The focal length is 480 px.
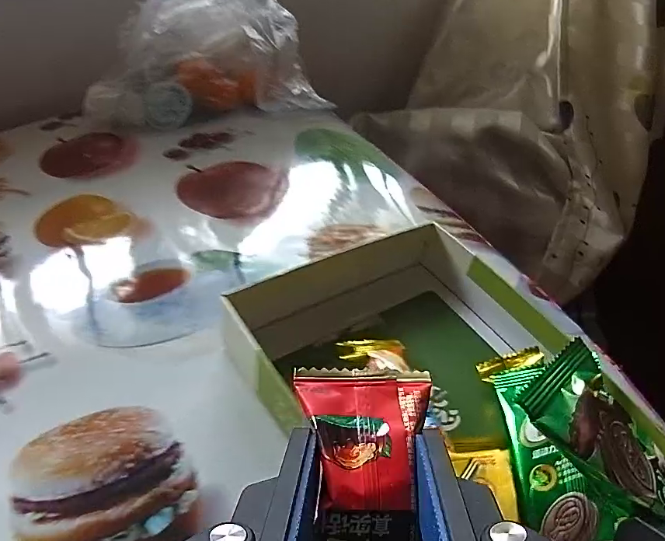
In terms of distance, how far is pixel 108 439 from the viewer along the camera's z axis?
0.644 ft

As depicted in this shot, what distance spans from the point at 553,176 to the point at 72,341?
23.39 inches

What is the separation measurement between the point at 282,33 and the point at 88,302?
0.28 m

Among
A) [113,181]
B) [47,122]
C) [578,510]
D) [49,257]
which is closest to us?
[578,510]

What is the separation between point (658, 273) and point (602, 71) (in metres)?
0.43

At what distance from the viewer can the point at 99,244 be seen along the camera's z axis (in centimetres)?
29.5

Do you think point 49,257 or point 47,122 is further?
point 47,122

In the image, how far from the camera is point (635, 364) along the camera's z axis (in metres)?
0.81

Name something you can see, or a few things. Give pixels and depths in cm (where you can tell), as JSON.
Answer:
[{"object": "red packet", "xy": [365, 435], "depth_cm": 11.2}, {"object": "open box", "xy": [334, 268], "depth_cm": 26.4}, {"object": "clear plastic bag", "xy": [210, 35]}]

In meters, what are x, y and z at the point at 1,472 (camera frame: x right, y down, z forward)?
(-0.159, 0.089, 0.170)

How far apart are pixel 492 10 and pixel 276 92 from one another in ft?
1.31

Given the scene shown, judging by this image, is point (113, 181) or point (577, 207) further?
point (577, 207)

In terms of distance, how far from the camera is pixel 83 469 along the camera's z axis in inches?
7.17

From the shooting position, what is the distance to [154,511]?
175mm

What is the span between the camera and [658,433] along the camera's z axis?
7.65 inches

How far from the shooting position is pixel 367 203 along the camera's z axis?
1.206ft

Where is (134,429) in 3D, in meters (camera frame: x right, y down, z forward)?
(-0.095, 0.072, 0.203)

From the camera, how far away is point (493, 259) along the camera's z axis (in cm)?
33.9
